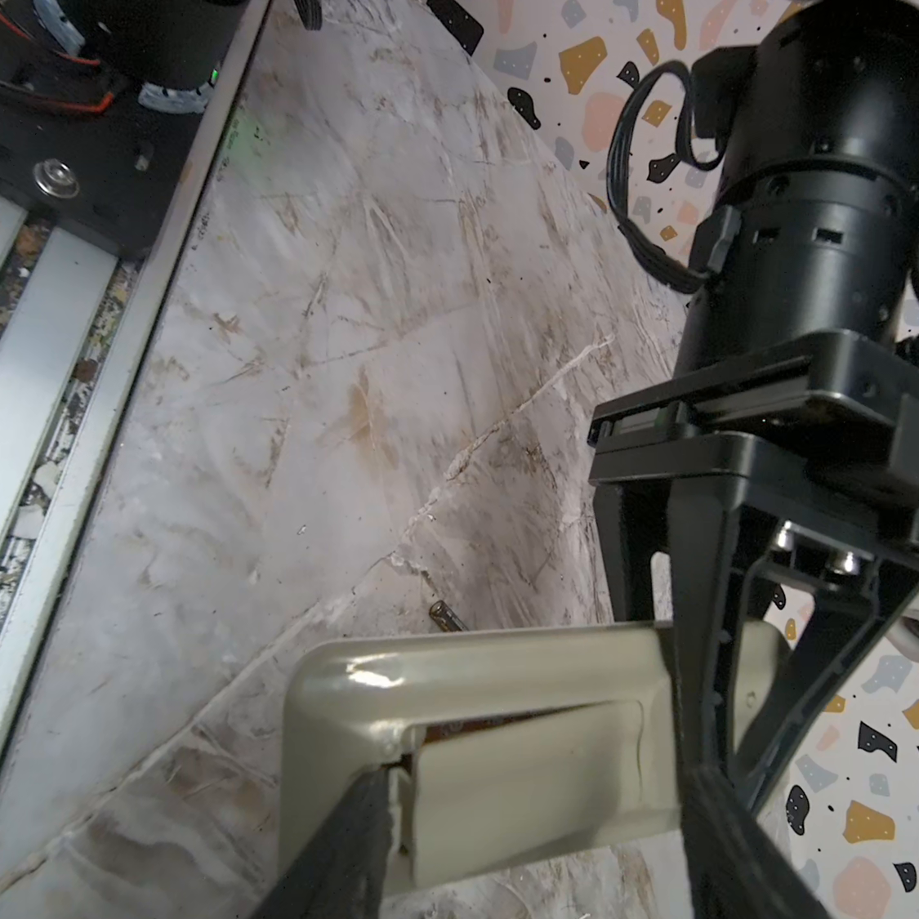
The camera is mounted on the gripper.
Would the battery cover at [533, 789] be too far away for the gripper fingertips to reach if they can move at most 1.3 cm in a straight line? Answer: Yes
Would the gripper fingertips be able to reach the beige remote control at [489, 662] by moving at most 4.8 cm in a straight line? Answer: Yes
